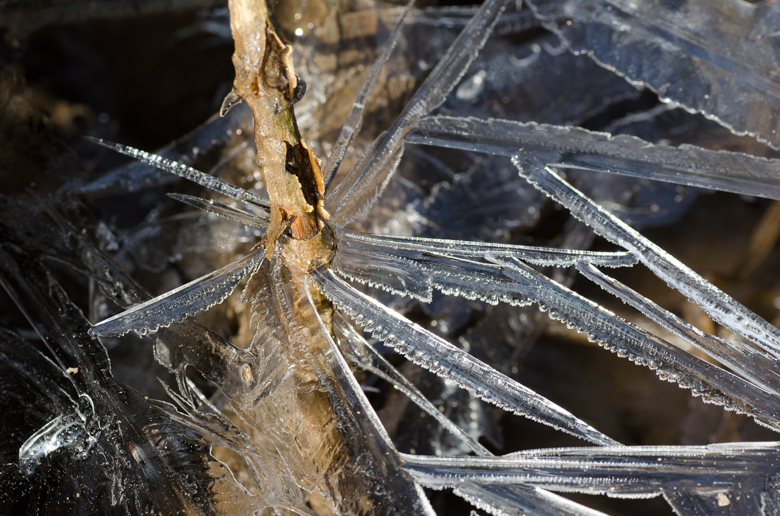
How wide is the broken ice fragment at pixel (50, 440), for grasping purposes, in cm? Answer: approx. 0.4 centimetres
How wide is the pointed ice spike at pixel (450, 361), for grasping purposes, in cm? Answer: approx. 0.4 centimetres
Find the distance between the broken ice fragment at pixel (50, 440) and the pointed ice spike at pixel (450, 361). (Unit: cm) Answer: approx. 6.3 centimetres
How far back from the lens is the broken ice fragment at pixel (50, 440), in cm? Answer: approx. 9.1 centimetres
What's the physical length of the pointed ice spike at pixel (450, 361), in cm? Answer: approx. 5.1 centimetres
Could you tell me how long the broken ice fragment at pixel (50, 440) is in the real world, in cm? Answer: approx. 1.2 centimetres
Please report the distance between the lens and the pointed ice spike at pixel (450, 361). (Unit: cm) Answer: approx. 8.5 centimetres
